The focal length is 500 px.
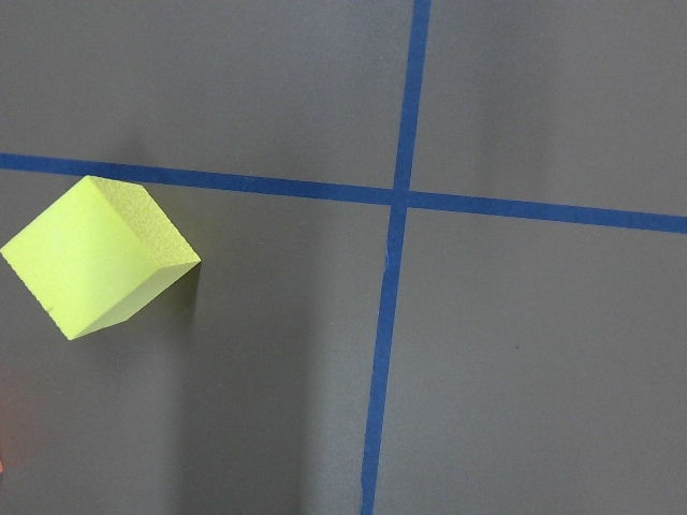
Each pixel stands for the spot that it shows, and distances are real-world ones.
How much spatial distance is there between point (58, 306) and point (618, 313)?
0.32m

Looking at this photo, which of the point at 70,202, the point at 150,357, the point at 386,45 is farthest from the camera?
the point at 150,357

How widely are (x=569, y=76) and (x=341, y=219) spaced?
158 millimetres

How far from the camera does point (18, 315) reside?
1.047 ft

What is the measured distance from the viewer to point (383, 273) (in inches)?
11.99

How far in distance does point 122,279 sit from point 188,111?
11.6 centimetres

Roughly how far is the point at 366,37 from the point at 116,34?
154 millimetres

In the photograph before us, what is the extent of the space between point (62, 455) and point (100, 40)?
267 millimetres

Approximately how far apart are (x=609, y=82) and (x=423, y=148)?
0.11 meters

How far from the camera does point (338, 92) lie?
299 mm

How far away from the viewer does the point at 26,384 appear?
1.055 feet

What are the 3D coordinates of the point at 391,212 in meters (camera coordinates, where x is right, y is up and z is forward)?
(0.029, 0.026, 0.302)

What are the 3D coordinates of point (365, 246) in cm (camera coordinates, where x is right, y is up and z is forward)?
(1.3, 0.6, 30.4)

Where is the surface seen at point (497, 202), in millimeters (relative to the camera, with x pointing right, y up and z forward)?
(93, 32, 298)

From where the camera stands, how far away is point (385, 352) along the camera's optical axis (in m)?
0.31

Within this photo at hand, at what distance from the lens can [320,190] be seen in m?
0.30

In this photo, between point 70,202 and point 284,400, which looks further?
point 284,400

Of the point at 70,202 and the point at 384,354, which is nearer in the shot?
the point at 70,202

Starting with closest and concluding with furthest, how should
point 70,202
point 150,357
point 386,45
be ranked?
1. point 70,202
2. point 386,45
3. point 150,357

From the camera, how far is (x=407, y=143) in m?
0.30

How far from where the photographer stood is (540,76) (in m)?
0.29

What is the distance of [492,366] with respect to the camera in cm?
30.5
